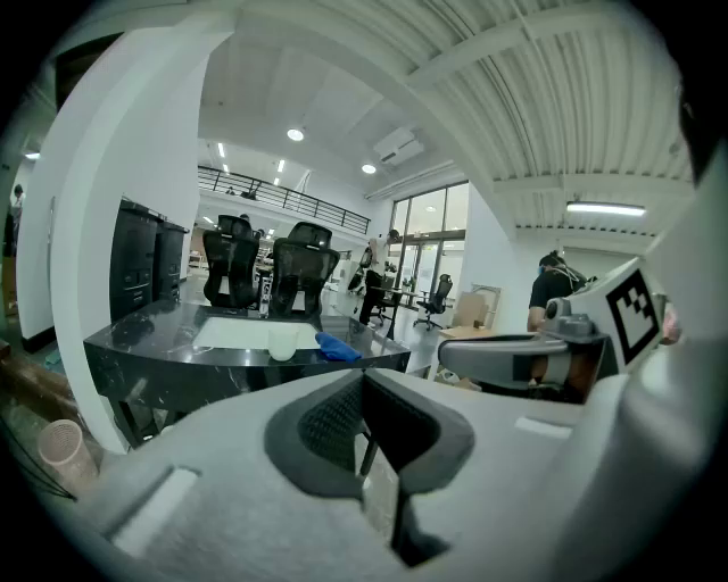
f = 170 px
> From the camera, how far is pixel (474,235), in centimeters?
385.9 cm
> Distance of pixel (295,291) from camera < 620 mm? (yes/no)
no
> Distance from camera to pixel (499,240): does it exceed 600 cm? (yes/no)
no
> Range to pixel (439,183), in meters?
5.003 m
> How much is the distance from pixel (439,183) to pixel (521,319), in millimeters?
4814 mm
